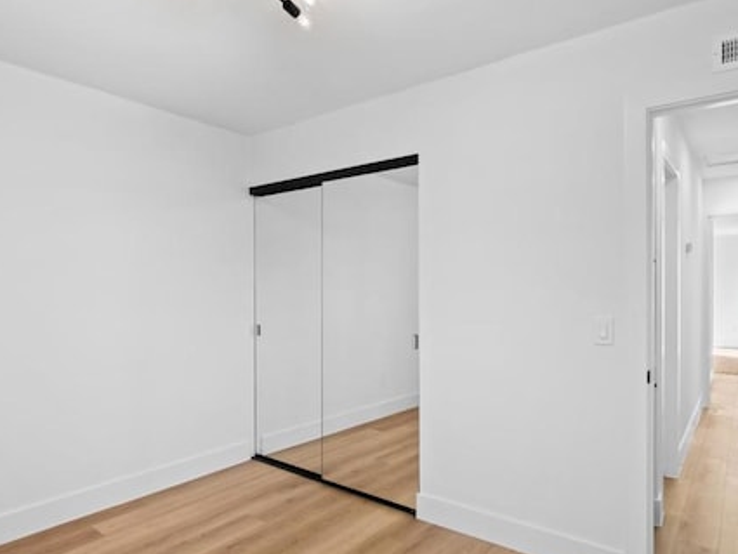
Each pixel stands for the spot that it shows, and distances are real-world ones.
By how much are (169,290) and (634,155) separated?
2.93 meters

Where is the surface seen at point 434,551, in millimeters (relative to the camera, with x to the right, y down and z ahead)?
(346, 1445, 2575)

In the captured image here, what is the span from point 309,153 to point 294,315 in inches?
47.7

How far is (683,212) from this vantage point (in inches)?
153

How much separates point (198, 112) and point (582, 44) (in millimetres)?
2436

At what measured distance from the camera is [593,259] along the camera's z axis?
2.41 meters

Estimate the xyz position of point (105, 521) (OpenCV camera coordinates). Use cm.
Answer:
(-157, 146, 291)

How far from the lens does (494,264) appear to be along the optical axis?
272cm

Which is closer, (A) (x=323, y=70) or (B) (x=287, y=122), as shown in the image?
(A) (x=323, y=70)

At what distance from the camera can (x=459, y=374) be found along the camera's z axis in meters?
2.83

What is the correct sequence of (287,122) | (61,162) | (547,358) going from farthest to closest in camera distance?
1. (287,122)
2. (61,162)
3. (547,358)

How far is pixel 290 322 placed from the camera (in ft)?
12.8

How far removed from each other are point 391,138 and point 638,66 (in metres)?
1.37

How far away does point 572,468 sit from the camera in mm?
2431

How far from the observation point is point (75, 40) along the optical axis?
253cm

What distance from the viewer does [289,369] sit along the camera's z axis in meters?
3.89

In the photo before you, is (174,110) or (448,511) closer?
(448,511)

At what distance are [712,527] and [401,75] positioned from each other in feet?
10.3

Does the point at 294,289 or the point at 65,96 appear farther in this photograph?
the point at 294,289

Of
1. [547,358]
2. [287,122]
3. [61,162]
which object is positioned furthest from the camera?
[287,122]

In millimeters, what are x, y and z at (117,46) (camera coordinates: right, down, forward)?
(-1276, -1164, 2585)

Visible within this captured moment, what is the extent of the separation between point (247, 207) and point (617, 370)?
2.92 m

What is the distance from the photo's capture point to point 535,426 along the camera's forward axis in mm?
2551
